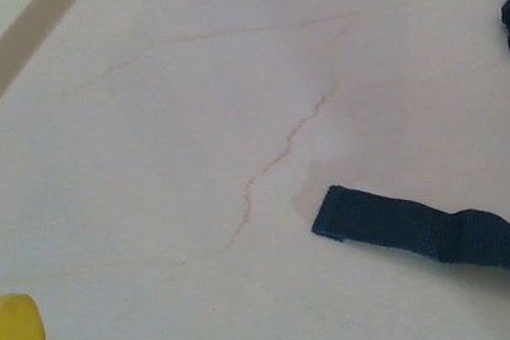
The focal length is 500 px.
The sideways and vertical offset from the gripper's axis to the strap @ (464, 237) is 2.6 inches to the right and 1.9 inches down.
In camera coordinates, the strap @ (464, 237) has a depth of 7.5 inches.
